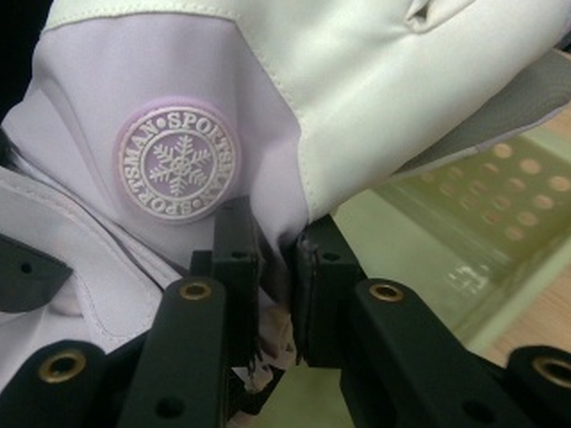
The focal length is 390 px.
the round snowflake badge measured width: 1.0 inches
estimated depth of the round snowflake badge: 3.4 inches
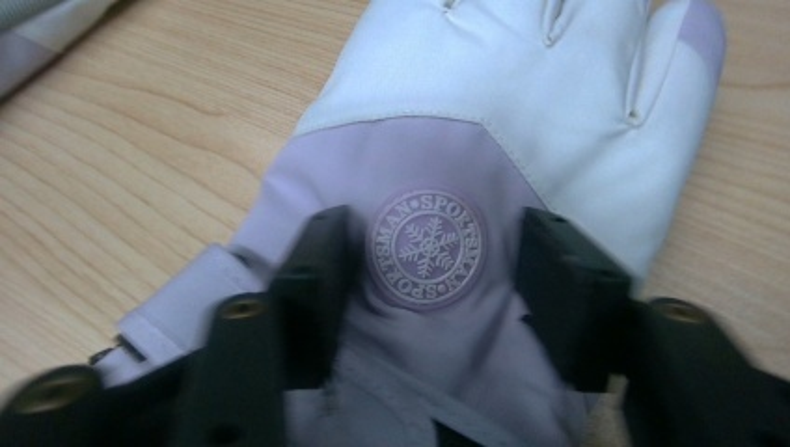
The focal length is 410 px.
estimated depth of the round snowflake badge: 3.6 inches
